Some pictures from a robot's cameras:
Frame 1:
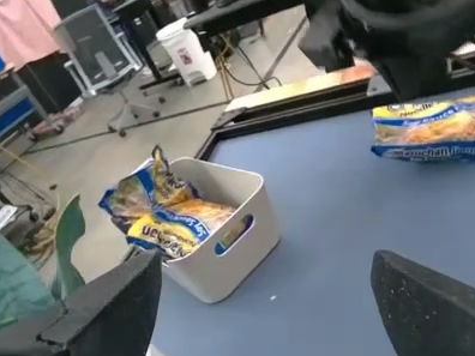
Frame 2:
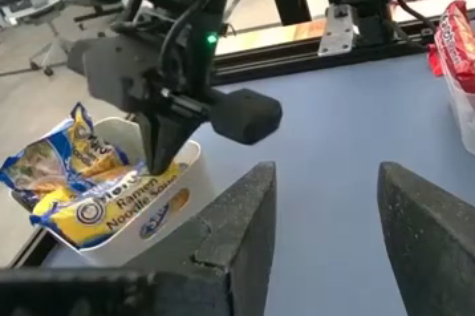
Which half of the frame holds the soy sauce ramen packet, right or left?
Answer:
left
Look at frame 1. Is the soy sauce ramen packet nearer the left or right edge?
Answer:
right
